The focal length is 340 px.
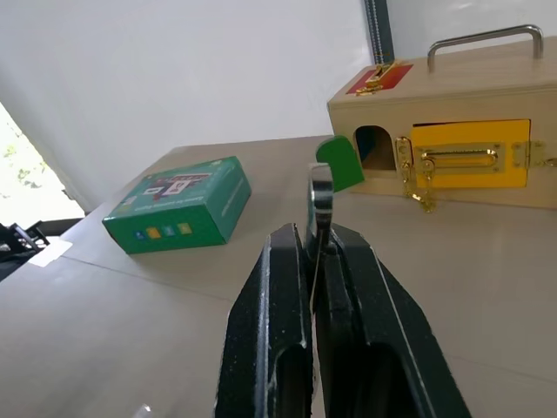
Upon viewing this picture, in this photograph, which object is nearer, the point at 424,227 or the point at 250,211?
the point at 424,227

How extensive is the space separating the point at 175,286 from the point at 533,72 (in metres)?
0.44

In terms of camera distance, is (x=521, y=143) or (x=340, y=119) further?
(x=340, y=119)

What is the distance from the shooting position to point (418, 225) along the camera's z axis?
1.246 feet

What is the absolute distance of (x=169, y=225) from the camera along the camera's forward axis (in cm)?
48.2

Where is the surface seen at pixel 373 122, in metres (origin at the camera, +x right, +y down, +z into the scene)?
(0.112, -0.101, 0.388)

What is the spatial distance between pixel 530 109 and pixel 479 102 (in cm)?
4.0

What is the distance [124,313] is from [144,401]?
0.14 m

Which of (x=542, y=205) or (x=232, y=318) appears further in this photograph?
(x=542, y=205)

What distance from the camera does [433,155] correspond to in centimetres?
35.9

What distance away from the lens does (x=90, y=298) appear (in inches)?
19.02

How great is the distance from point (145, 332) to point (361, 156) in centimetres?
33.3

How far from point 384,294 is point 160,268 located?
0.46 metres

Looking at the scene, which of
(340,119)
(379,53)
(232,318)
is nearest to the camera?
(232,318)

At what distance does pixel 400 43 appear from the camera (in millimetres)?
658

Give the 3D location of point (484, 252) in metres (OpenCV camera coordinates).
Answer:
(0.198, 0.039, 0.321)

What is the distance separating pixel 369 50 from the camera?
0.68 metres

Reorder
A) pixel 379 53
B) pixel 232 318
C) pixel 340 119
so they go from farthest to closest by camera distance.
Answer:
pixel 379 53 → pixel 340 119 → pixel 232 318

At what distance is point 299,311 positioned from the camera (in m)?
0.06

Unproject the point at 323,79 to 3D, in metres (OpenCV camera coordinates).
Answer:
(0.107, -0.289, 0.752)

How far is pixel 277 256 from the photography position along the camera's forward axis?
7.4 cm

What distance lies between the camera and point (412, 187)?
403mm
